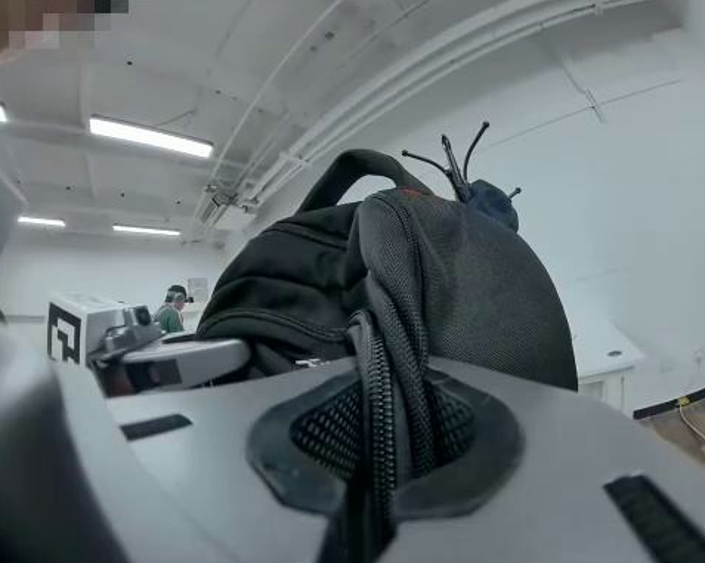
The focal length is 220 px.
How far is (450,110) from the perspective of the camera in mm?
1400

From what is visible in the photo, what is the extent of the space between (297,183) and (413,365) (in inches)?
128.77

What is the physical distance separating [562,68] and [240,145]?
376.8 cm

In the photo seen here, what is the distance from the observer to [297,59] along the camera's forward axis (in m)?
1.712

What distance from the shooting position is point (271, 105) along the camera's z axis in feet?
7.303

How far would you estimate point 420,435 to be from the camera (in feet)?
0.276

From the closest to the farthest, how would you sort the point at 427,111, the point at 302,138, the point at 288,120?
1. the point at 427,111
2. the point at 302,138
3. the point at 288,120

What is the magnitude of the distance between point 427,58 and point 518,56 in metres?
0.787

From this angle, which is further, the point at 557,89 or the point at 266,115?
the point at 266,115

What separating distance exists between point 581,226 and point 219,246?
6659 millimetres

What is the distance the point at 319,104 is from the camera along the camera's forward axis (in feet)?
7.359

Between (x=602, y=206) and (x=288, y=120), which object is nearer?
(x=602, y=206)

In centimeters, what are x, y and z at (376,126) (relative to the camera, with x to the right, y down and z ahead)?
(19.0, -157.7, 194.8)

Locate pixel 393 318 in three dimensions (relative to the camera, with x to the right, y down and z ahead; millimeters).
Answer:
(19, 18, 104)

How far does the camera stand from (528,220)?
3.710 feet

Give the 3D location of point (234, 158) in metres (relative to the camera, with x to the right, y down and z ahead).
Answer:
(-1.880, -1.790, 3.010)

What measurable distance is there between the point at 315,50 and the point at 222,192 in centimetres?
244.8

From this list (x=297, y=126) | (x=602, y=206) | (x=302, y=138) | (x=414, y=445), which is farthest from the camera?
(x=297, y=126)

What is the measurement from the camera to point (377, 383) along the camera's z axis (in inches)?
3.71

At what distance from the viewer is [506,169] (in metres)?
1.181

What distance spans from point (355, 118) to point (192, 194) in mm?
3422

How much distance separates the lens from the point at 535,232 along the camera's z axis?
1.106 meters

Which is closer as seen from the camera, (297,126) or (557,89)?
(557,89)
